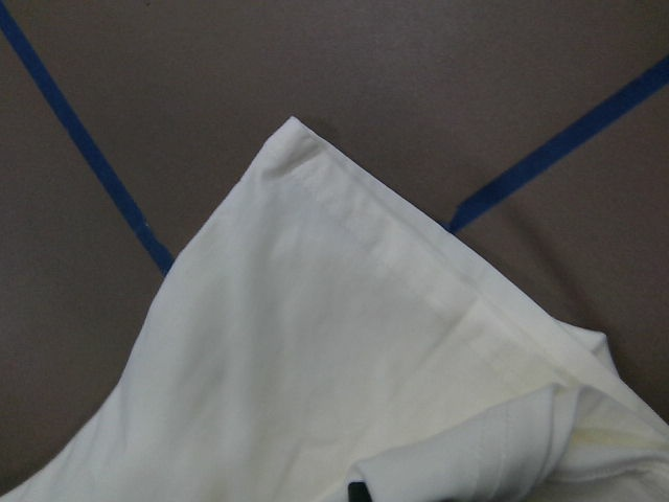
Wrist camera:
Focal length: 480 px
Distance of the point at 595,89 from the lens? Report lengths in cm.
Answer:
Approximately 21.1 centimetres
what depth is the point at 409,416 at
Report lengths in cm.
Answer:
Approximately 22.1 centimetres
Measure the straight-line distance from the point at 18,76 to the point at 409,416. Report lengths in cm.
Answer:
Approximately 28.0 centimetres
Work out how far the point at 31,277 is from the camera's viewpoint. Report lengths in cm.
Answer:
Approximately 27.2 centimetres
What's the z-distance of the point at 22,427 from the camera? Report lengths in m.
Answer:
Approximately 0.275 metres
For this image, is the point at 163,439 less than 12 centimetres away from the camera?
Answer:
No
